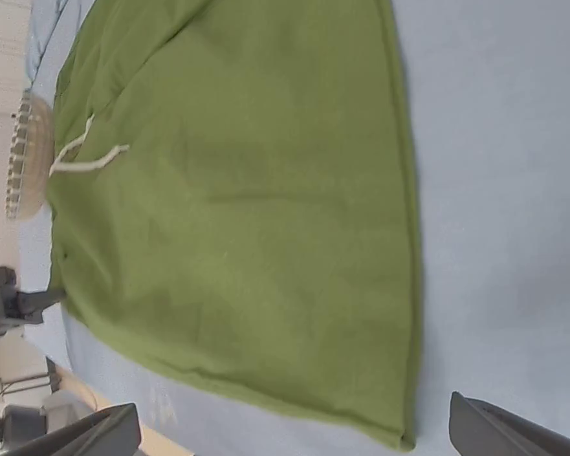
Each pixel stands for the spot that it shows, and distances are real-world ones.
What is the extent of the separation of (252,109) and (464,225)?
12.1cm

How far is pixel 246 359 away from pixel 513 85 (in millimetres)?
176

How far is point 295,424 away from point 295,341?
0.05 metres

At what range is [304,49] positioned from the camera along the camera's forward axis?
0.508 feet

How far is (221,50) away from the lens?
0.20 metres

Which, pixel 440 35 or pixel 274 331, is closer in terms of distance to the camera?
pixel 440 35

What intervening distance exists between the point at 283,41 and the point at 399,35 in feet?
0.21

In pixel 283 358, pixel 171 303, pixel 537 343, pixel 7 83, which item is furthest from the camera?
pixel 7 83

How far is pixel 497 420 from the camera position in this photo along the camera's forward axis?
6.5 centimetres

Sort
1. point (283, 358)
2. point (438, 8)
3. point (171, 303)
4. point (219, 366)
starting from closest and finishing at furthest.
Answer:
point (438, 8) < point (283, 358) < point (219, 366) < point (171, 303)

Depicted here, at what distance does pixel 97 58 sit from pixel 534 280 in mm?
437

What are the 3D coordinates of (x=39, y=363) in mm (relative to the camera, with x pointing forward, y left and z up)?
(2730, 2452, -1322)

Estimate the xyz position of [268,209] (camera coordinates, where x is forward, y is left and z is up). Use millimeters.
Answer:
(160, 8, 9)

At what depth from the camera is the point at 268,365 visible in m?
0.17

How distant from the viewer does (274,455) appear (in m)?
0.17

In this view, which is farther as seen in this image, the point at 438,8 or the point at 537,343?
the point at 438,8

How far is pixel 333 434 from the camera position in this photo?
143 millimetres

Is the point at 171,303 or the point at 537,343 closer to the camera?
the point at 537,343

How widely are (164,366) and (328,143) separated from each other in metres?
0.19

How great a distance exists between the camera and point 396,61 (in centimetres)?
12.6

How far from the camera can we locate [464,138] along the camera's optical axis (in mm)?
110

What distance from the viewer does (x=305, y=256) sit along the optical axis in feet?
0.48

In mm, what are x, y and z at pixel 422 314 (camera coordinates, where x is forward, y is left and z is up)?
(118, -52, -32)
